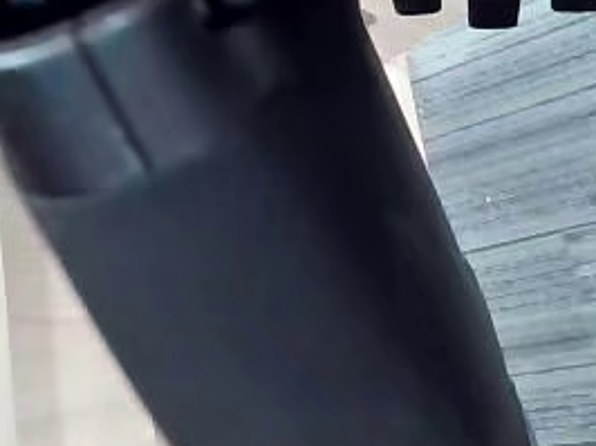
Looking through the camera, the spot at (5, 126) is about 0.049 metres away.
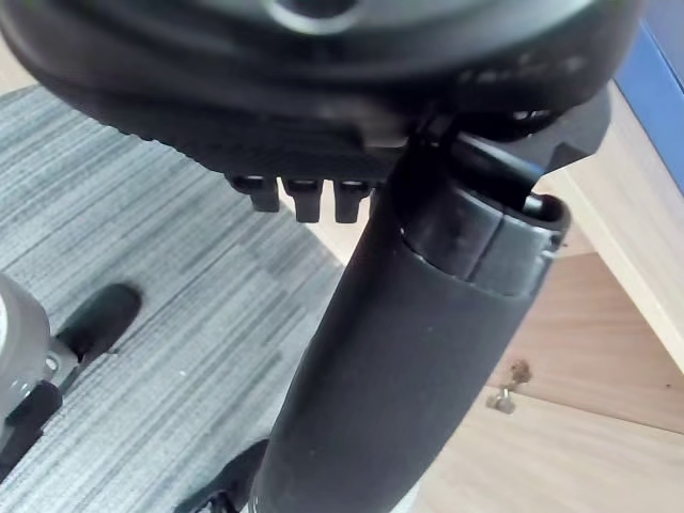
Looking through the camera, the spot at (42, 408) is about 0.318 metres away.
